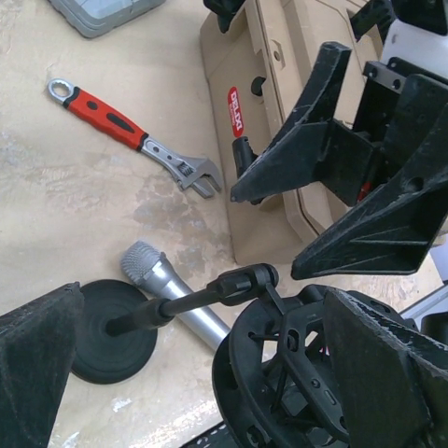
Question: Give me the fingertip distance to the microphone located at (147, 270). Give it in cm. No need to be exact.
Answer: Estimated at 30 centimetres.

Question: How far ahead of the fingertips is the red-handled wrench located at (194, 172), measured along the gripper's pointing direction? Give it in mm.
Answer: Roughly 347 millimetres ahead of the tips.

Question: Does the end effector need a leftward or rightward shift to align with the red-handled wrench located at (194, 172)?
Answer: Left, as far as I can tell.

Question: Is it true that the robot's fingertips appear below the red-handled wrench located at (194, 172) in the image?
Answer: Yes.

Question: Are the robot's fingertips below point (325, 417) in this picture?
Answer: No.

